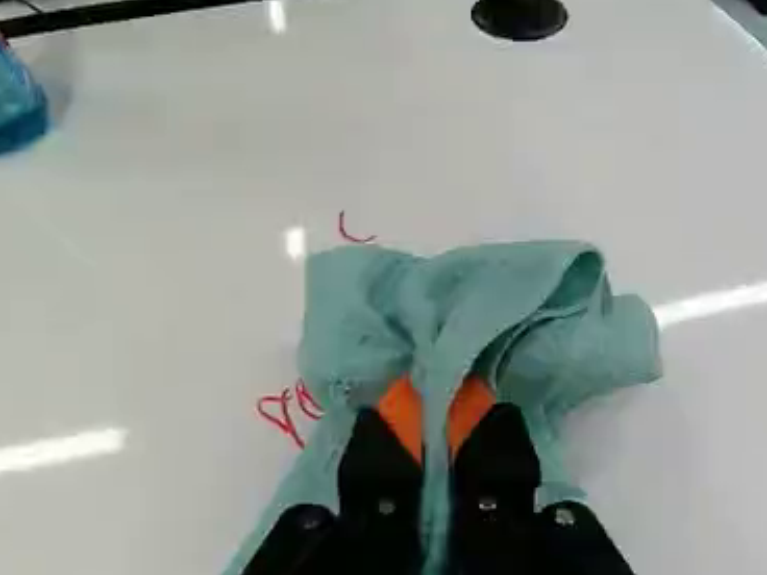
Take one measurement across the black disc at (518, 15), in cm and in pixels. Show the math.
Real size ~ 9.0 cm
Edges: (472, 15), (567, 15)
Size in the image = 567 - 472 = 95 px
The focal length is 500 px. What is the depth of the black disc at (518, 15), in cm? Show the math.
Depth = focal length * real size / size in the image = 500 * 9.0 / 95 = 47.4 cm
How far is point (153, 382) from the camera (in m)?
0.268
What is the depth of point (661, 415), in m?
0.256
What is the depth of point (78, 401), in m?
0.262
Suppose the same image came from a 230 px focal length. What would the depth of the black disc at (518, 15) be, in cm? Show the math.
Depth = focal length * real size / size in the image = 230 * 9.0 / 95 = 21.8 cm
